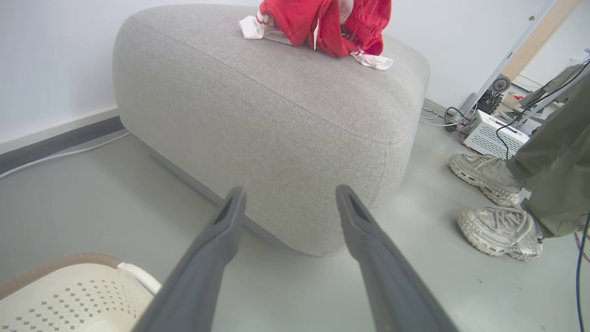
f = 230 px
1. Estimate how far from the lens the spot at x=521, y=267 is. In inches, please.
Its depth is about 26.1 in.
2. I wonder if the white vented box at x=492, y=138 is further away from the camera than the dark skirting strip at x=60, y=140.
yes
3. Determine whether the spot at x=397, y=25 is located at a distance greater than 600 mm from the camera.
yes
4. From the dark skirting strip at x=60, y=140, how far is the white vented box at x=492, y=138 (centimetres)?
Estimated: 173.3 cm.
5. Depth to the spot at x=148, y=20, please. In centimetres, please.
Depth: 36.9 cm.
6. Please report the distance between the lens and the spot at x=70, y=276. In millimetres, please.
About 260 mm.
